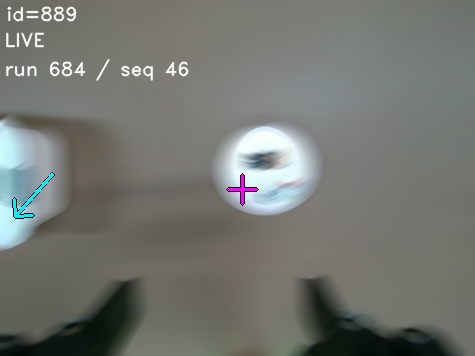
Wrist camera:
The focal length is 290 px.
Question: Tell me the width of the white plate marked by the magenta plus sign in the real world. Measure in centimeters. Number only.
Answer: 18.8

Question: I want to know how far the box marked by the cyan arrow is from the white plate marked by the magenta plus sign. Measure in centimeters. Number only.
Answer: 41.7

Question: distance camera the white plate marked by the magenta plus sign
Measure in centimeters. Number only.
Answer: 61.9

